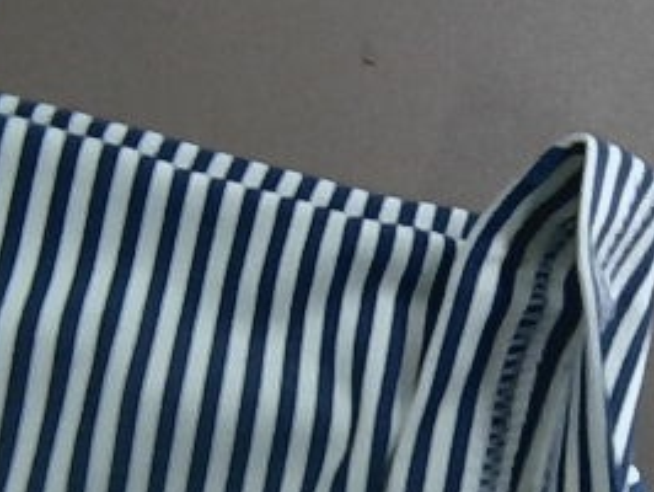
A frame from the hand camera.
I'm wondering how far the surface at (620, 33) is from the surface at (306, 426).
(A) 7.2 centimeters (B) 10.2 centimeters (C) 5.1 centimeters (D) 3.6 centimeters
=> (B) 10.2 centimeters
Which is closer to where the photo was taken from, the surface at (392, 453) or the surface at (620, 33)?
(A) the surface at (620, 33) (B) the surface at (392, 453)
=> (B) the surface at (392, 453)
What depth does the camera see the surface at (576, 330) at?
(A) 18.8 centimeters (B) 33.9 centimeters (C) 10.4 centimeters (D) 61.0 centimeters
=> (A) 18.8 centimeters
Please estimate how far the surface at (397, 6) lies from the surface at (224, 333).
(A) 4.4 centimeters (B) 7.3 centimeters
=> (B) 7.3 centimeters
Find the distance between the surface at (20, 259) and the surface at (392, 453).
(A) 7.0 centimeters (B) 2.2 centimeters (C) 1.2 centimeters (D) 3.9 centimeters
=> (A) 7.0 centimeters
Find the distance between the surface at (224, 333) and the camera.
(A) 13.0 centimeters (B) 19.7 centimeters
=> (B) 19.7 centimeters
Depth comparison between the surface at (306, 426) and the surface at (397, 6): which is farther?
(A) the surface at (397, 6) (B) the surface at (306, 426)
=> (A) the surface at (397, 6)
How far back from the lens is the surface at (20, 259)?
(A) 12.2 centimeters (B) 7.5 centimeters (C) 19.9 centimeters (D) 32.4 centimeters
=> (C) 19.9 centimeters
